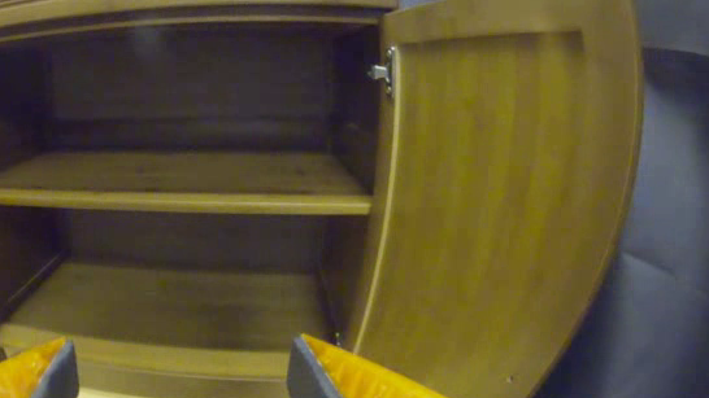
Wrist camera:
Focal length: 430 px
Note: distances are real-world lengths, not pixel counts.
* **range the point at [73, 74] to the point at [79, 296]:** 493 mm.
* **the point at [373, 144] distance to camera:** 483 mm.
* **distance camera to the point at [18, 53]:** 496 mm.
